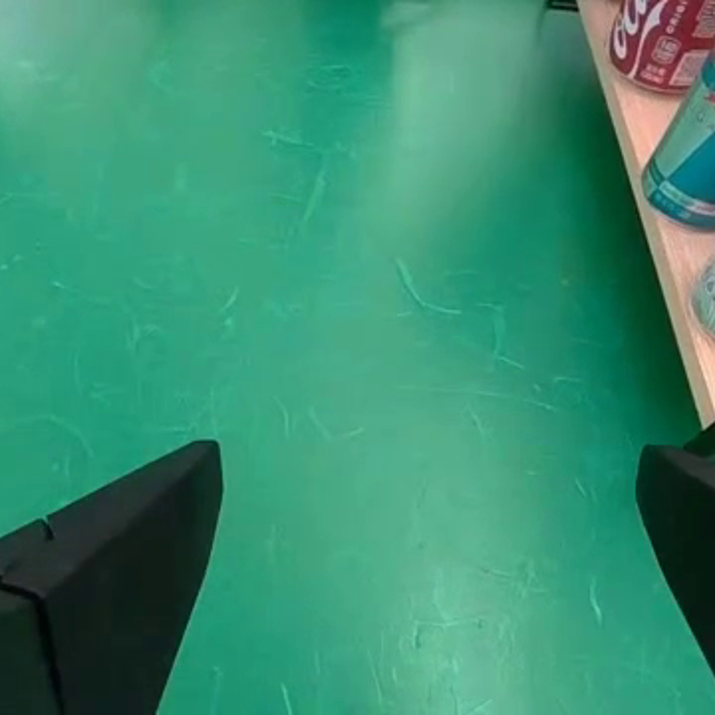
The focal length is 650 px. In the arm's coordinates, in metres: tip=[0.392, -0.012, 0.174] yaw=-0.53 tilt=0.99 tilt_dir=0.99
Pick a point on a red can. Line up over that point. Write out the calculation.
Red can: pixel (676, 40)
Spot straight below the gripper: (363, 671)
Gap right in the image ≈ 0.166 m
Gap up in the image ≈ 0.307 m
Image right, in the arm's axes = (cos(yaw), sin(yaw)) = (cos(-0.53), sin(-0.53)) = (0.863, -0.506)
Image up, in the arm's axes = (-sin(yaw), cos(yaw)) = (0.506, 0.863)
Move = gap right × image right + gap up × image up = 0.166 × (0.863, -0.506) + 0.307 × (0.506, 0.863) = (0.299, 0.181) m
New position = tip + move = (0.392, -0.012) + (0.299, 0.181) = (0.691, 0.169) m
Length of the move = √(0.299² + 0.181²) = 0.350 m
Lined up before the move (within 0.02 m)? 0.350 ≥ 0.02, so no
